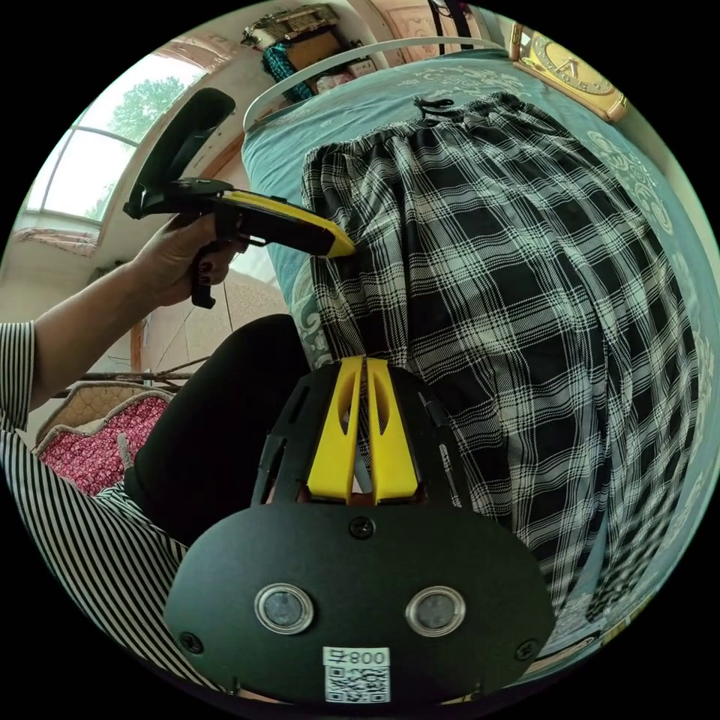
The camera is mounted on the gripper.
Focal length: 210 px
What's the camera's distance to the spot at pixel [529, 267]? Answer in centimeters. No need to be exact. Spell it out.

Thirteen centimetres.

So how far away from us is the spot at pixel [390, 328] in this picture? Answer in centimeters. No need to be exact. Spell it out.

Seventeen centimetres.

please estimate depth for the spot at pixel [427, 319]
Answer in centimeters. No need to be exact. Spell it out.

Sixteen centimetres.

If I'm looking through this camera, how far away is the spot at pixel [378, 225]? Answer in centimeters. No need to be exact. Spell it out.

Seventeen centimetres.

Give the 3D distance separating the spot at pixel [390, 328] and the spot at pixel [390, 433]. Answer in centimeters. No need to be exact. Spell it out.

Eleven centimetres.

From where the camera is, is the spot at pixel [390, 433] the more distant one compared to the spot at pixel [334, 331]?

No.

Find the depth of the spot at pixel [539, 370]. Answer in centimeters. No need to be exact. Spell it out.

Thirteen centimetres.

